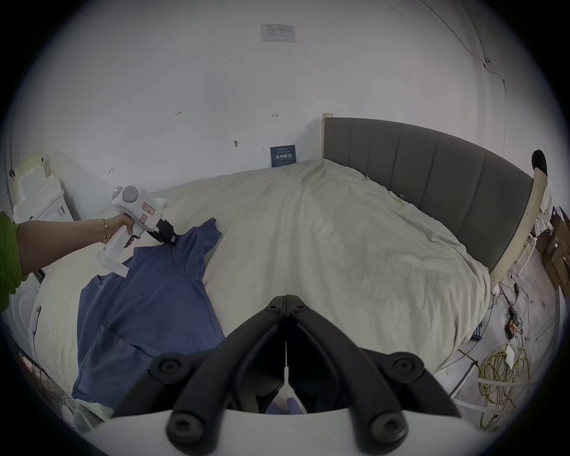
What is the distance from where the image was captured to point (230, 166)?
3.441ft

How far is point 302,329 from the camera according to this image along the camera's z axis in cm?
7.3

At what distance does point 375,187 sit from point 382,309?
48.4cm

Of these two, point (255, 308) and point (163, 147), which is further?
point (163, 147)

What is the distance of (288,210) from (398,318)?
41.6 cm

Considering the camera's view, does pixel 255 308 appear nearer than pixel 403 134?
Yes

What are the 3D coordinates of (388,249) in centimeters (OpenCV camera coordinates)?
(25.5, 5.2, 36.4)

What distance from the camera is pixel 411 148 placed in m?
0.416

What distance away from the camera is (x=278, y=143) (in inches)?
41.50

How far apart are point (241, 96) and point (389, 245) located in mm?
1099

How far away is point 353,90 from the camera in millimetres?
920

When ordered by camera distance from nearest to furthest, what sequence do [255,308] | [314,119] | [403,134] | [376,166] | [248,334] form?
[248,334] < [255,308] < [403,134] < [376,166] < [314,119]

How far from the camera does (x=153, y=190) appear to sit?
0.941 meters

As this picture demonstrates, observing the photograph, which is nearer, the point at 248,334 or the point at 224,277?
the point at 248,334

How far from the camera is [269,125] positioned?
3.170 ft

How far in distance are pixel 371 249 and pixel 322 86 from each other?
3.771ft

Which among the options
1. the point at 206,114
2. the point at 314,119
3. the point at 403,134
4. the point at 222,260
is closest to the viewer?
the point at 222,260

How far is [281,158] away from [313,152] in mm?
248

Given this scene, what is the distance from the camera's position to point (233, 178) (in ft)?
2.932

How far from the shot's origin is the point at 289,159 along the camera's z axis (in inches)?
44.72

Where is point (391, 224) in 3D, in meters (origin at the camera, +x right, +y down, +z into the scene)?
(0.312, -0.012, 0.429)

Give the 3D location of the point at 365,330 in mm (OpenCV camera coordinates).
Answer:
(137, 173, 229)

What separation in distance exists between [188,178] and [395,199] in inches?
46.46
